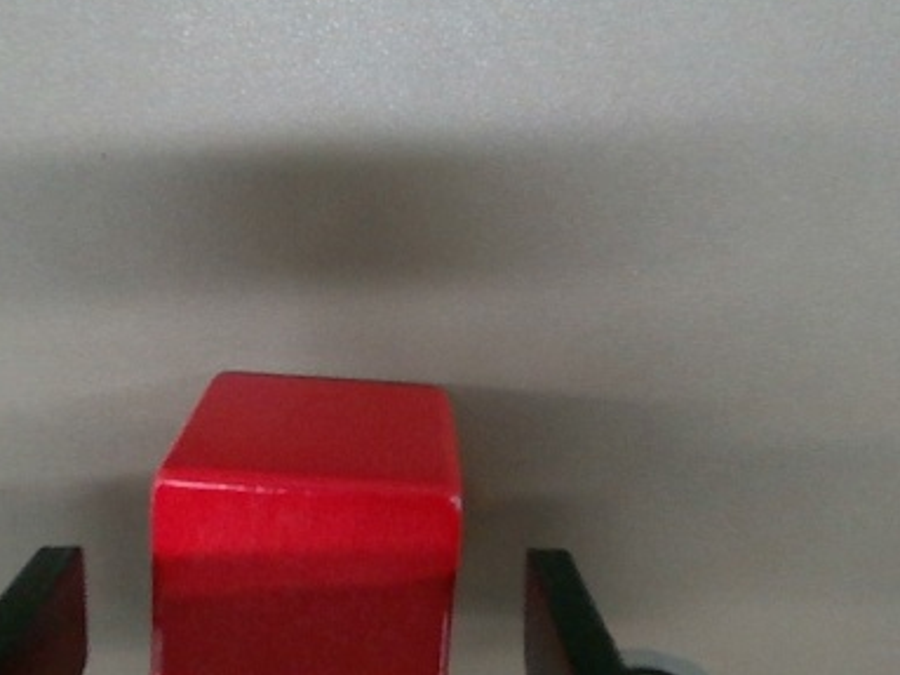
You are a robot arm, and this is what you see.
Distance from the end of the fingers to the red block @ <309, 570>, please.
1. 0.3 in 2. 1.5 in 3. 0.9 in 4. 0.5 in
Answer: 3
